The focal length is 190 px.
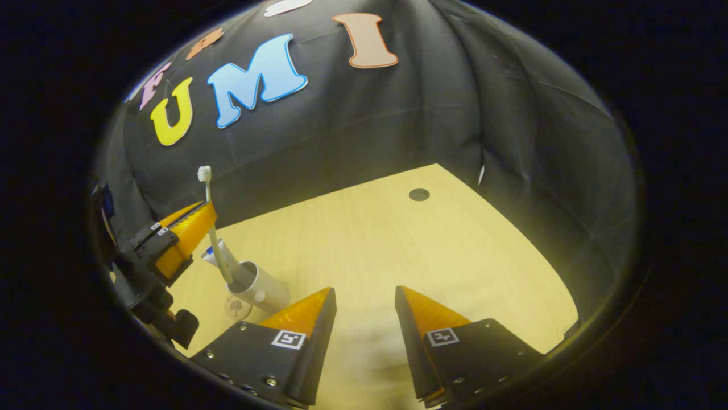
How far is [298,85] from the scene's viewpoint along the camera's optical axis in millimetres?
387

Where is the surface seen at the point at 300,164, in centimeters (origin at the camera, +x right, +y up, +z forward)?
(-20.6, 16.4, 54.6)

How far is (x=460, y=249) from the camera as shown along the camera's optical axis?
1.007 ft

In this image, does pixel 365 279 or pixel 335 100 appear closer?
pixel 365 279

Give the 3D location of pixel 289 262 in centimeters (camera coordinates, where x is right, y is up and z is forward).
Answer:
(-16.6, -13.2, 36.6)

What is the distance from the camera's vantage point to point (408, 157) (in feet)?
1.936

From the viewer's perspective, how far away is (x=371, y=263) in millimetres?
331

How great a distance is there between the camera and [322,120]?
474 millimetres

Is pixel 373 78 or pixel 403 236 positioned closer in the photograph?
pixel 403 236

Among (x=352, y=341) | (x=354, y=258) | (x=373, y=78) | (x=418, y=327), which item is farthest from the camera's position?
(x=373, y=78)

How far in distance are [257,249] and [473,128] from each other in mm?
826

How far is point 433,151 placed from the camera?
0.586 m

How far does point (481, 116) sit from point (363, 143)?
0.446m

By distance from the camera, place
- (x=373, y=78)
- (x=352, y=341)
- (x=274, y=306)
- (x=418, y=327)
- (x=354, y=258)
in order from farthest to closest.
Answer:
(x=373, y=78), (x=354, y=258), (x=274, y=306), (x=352, y=341), (x=418, y=327)

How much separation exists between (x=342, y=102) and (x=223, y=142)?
434 mm

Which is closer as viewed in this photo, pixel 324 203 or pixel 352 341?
pixel 352 341

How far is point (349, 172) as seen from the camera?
0.587m

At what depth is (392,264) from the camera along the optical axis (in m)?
0.320

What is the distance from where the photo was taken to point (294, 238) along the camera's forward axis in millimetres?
429

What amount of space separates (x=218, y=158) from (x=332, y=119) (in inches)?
17.49

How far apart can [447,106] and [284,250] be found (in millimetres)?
698

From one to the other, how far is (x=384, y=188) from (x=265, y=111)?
1.532ft

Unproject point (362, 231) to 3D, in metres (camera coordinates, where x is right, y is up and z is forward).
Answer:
(-0.006, -0.055, 0.406)
